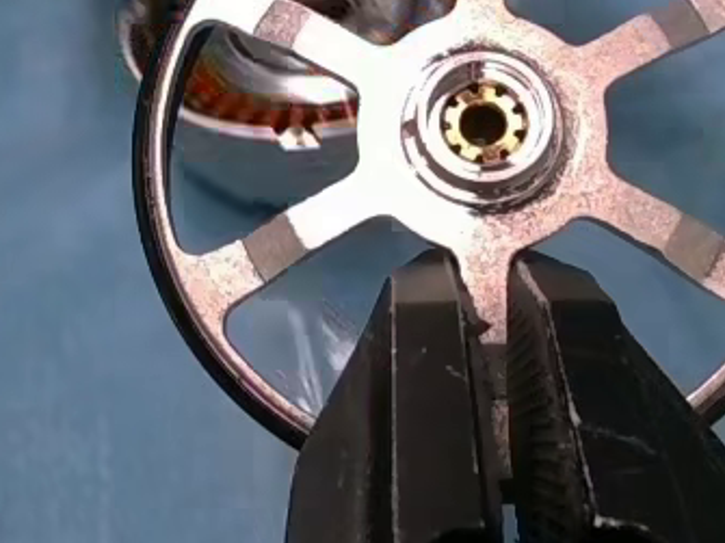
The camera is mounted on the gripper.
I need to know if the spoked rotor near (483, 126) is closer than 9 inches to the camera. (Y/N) Y
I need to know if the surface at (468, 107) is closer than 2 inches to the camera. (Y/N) N
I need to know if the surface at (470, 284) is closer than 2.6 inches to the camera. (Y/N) N
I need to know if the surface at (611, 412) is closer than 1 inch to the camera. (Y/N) N
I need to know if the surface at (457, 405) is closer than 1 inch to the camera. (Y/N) N
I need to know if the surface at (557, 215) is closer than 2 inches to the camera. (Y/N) N
